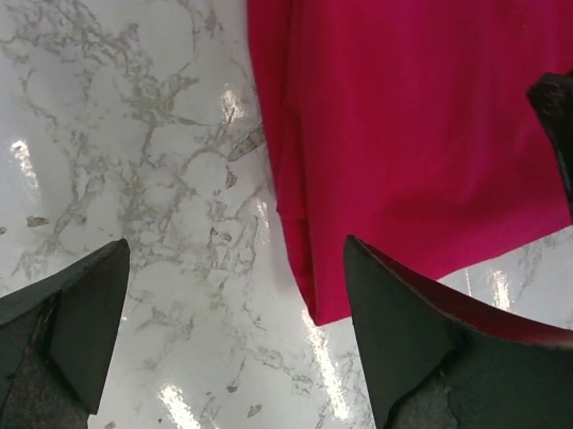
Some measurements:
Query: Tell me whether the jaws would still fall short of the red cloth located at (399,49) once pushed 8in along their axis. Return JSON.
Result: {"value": false}
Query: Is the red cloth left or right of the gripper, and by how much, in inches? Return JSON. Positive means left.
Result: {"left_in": -2.8}
